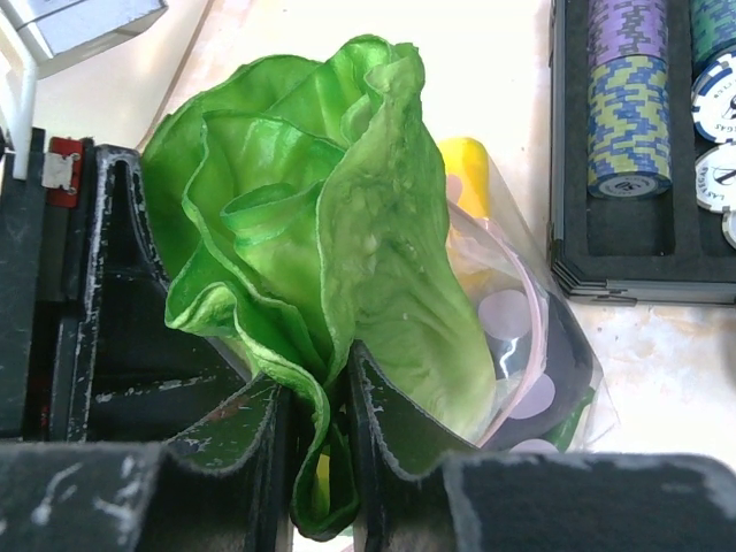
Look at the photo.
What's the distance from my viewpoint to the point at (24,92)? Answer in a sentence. From the lens, the point at (24,92) is about 117 mm away.
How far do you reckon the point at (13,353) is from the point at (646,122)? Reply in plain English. Straight-line distance, the point at (13,353) to the point at (646,122): 290 mm.
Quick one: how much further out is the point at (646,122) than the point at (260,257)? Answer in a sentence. Taking the point at (260,257) as the reference, the point at (646,122) is farther away by 142 mm.
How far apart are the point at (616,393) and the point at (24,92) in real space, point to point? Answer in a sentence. A string stretched from the point at (616,393) to the point at (24,92) would measure 312 mm.
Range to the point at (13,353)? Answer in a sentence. In this image, the depth of the point at (13,353) is roughly 125 mm.
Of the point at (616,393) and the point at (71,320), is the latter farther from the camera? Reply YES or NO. NO
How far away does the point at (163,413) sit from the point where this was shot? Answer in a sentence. The z-distance from the camera to the point at (163,413) is 169 mm.
